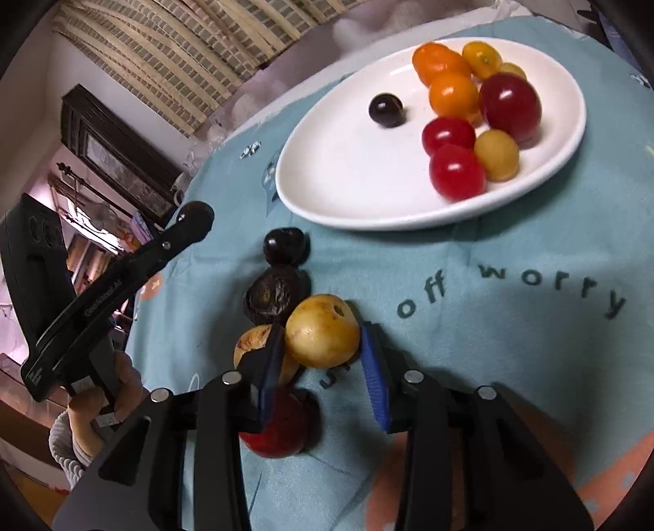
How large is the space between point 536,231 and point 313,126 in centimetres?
22.6

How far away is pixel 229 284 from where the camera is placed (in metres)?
0.230

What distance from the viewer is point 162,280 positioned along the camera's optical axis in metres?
0.391

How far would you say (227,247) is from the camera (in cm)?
27.0

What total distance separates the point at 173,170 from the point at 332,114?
1.576 meters

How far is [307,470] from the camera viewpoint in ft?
0.324

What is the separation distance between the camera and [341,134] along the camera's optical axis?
0.733 feet

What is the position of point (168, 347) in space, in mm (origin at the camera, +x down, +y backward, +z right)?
(102, -261, -196)

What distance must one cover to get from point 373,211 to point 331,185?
0.177 ft

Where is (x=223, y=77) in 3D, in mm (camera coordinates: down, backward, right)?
(-757, -733, -401)

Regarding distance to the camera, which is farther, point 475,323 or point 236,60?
point 236,60

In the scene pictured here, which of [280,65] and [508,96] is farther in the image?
[280,65]

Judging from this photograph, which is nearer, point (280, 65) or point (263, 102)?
point (280, 65)

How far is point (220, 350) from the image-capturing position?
0.195 meters

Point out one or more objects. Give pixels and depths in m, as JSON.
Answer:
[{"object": "smooth yellow round fruit", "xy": [322, 331], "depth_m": 0.108}]

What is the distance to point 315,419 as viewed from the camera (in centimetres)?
11.3

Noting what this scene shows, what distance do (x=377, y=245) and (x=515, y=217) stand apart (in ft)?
0.258

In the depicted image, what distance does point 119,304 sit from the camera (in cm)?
9.0
